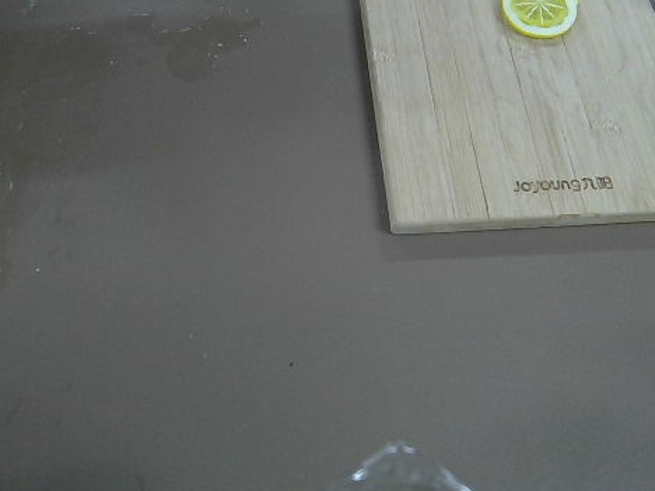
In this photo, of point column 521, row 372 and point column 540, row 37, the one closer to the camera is point column 521, row 372.
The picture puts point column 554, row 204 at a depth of 43.4 centimeters.
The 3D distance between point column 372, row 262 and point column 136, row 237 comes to 15.7 centimeters.
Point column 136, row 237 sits 42.9 centimeters from the camera.
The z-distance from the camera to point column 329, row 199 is 44.8 centimeters.
